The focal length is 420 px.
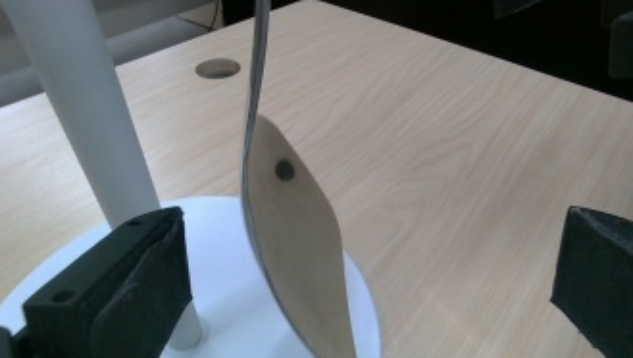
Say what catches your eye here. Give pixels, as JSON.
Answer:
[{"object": "blade", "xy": [301, 256]}]

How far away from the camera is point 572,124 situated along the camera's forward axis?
0.41m

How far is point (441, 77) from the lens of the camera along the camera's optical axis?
471mm

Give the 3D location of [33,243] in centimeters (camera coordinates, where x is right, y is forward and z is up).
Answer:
(-19.1, 28.4, -4.4)

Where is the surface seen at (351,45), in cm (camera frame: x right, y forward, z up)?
(4.4, 52.9, 16.7)

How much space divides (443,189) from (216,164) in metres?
0.19

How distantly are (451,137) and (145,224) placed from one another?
34.3 centimetres

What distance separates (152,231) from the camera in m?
0.08

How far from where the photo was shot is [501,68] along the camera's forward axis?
0.49m

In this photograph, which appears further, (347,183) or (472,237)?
(347,183)

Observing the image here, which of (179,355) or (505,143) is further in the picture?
(505,143)

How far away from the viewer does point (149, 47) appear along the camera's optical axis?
195.2cm

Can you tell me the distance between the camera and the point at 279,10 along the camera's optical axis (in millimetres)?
614

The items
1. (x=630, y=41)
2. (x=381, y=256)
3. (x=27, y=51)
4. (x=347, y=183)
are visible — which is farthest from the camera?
(x=347, y=183)

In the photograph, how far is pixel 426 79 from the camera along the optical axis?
46.8 centimetres

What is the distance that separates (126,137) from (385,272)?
0.610ft

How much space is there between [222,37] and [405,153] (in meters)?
0.31

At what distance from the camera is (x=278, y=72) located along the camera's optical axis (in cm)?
47.3
